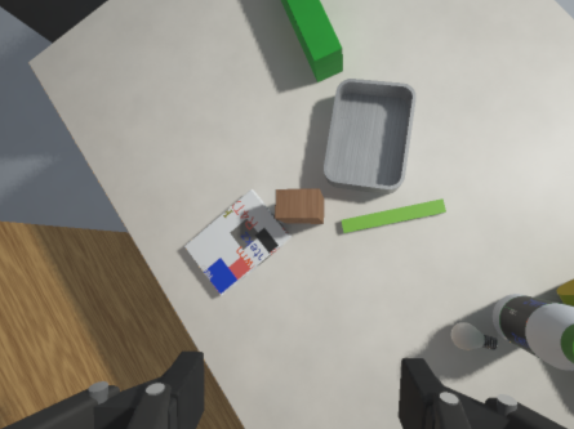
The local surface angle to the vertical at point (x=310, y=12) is 90°.
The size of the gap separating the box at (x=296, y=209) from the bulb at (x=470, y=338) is 15.8 cm.
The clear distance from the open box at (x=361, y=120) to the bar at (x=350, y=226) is 1.6 cm.
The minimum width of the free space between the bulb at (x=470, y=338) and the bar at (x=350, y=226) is 10.5 cm.
